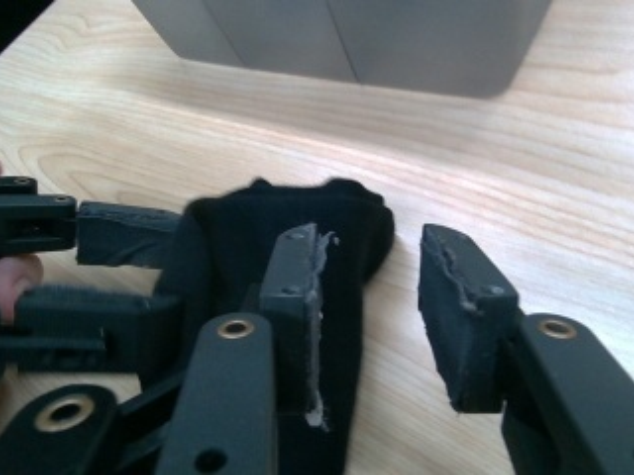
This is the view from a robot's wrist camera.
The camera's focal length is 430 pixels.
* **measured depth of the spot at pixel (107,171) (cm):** 25
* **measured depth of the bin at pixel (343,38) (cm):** 19
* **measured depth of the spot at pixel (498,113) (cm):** 18
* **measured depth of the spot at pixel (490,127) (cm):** 17
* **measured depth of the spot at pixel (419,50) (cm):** 17
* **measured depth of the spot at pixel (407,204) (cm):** 17
